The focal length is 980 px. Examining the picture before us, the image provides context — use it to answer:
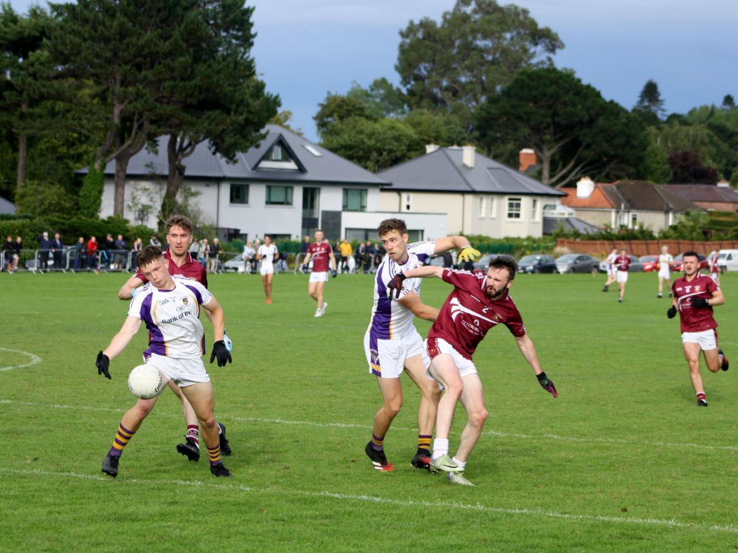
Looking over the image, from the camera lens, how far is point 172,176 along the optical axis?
65.4 meters

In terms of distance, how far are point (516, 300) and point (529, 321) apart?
357 inches

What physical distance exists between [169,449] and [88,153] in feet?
210

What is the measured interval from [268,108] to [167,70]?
856 centimetres

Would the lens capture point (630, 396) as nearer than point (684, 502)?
No

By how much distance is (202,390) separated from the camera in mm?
8815

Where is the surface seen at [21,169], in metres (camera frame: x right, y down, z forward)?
(-23.00, -7.10, 64.72)

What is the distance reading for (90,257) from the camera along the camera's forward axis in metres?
46.2

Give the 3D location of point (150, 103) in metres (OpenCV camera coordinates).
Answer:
(-12.15, -9.65, 54.43)

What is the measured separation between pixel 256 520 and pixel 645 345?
52.5ft

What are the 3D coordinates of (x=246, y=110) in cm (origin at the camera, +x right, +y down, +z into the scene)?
(-743, -1013, 5955)

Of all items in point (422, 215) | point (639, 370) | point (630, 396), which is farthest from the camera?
point (422, 215)

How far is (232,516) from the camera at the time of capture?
766 centimetres

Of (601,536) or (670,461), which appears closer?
(601,536)

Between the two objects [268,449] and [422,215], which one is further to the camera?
[422,215]

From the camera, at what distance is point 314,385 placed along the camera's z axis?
15.0 metres

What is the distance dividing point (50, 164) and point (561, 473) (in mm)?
63827

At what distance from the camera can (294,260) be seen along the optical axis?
5934 centimetres

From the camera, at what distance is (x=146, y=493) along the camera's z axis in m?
8.28

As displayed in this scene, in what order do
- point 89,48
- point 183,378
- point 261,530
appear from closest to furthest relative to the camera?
point 261,530 → point 183,378 → point 89,48

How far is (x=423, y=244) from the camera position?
10.0 m

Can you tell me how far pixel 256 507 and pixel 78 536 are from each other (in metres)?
1.50

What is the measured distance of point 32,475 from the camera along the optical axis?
8.77 meters
